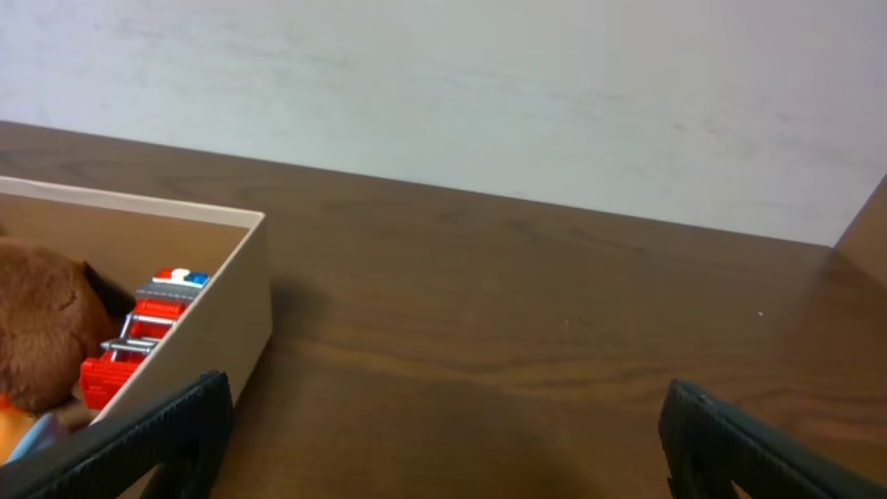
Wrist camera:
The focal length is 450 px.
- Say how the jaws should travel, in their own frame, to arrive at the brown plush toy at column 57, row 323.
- left 0.198 m, down 0.060 m, forward 0.120 m
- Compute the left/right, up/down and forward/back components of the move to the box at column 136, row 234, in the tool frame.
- left 0.198 m, down 0.042 m, forward 0.194 m
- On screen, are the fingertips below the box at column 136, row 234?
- yes
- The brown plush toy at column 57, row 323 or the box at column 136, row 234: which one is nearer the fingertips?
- the brown plush toy
